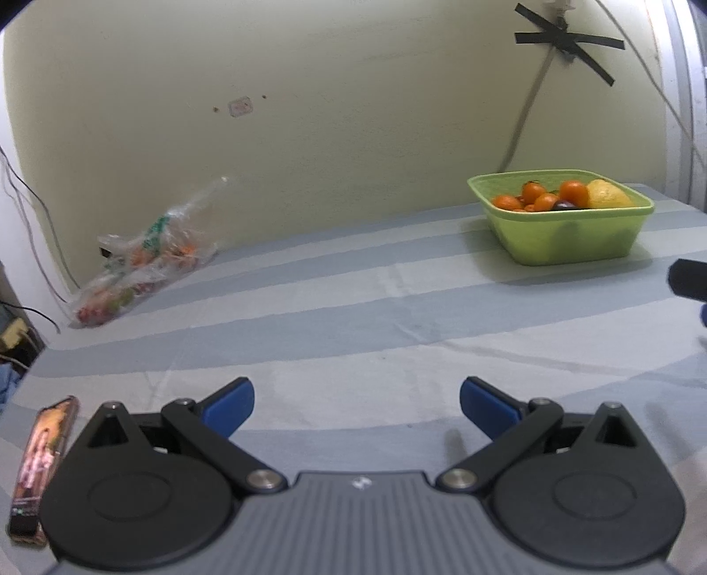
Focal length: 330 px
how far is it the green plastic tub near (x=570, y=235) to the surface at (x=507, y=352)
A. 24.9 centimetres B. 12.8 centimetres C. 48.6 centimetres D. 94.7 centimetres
B
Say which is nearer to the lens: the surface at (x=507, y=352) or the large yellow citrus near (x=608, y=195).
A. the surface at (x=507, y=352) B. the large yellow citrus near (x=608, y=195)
A
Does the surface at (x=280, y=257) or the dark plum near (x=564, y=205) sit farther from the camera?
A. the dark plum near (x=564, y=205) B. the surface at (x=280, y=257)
B
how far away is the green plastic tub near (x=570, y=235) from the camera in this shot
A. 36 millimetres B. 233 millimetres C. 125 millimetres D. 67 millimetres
B
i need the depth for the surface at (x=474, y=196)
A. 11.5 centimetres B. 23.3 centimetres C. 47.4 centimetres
C
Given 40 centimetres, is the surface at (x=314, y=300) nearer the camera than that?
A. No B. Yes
B
